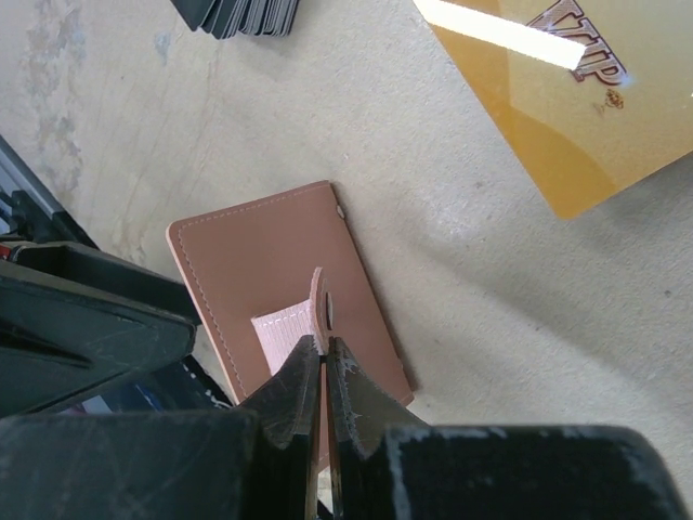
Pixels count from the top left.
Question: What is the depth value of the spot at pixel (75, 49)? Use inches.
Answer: 13

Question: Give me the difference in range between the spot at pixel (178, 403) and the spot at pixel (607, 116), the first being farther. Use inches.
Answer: 9

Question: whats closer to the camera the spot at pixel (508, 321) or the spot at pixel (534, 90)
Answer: spot at pixel (534, 90)

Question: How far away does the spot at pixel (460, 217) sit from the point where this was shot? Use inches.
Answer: 7

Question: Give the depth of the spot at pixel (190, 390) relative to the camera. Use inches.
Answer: 13

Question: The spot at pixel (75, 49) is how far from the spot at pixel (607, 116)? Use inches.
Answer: 14

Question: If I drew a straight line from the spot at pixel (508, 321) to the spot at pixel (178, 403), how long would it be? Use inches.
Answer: 10

